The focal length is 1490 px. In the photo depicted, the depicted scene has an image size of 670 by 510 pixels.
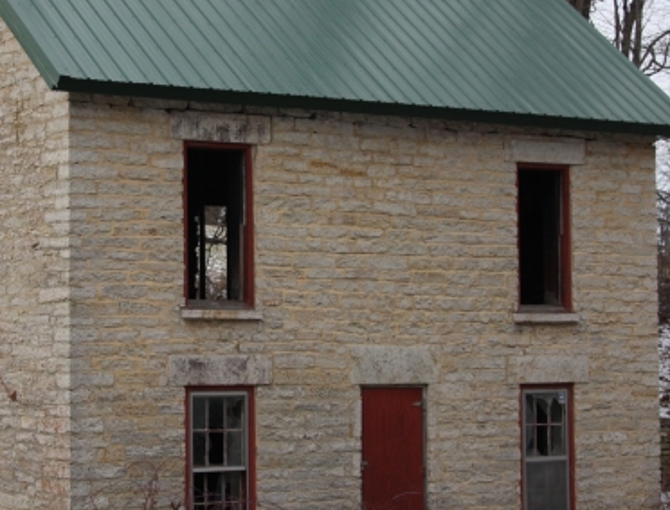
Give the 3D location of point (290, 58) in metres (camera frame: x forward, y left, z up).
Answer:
(15.75, 0.47, 2.09)

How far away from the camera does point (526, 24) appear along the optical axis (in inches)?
735

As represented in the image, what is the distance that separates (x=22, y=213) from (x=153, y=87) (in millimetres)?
1907

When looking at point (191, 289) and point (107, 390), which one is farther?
point (191, 289)

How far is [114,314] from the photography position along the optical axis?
14.5 meters

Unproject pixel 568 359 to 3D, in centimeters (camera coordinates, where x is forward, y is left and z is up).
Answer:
(1716, -268, -120)

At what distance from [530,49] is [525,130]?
1.47 m

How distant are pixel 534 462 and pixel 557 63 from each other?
4.79 m

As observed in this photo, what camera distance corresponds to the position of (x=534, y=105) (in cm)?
1688

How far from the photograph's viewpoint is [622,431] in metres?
17.5

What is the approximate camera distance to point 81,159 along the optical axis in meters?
14.3

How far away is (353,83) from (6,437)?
5147mm

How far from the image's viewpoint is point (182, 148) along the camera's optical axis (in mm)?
14885

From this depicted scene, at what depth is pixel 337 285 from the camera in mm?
15768

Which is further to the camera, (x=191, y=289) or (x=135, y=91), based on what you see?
(x=191, y=289)

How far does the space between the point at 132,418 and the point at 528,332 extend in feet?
16.1

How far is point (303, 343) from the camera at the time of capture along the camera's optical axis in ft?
50.9

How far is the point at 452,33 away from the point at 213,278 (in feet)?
16.1

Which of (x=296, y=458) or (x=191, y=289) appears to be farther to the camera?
(x=191, y=289)

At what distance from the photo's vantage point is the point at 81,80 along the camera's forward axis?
13956 millimetres

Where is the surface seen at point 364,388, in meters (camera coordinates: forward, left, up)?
(15.95, -0.32, -1.43)
